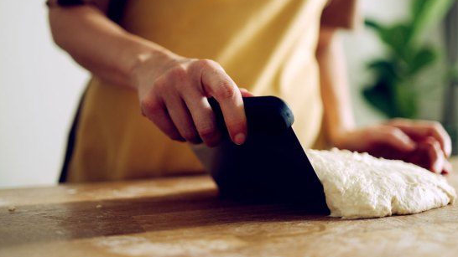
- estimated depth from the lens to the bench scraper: 81.2 cm.
